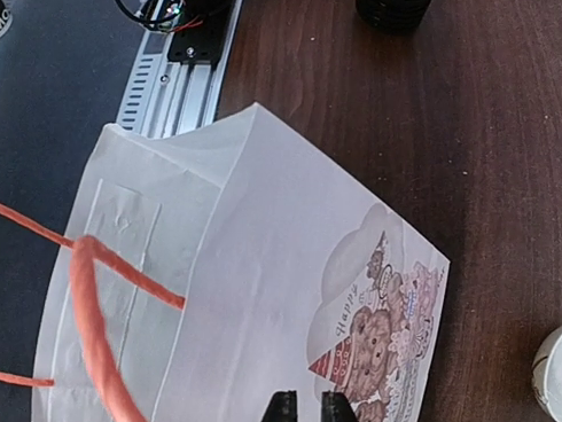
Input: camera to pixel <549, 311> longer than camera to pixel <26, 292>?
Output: no
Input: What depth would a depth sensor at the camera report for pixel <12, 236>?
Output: Pixel <12, 236> sits about 42.3 cm away.
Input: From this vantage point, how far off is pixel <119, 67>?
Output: I'd estimate 46.6 cm.
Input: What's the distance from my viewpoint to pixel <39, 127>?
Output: Looks like 45.7 cm.
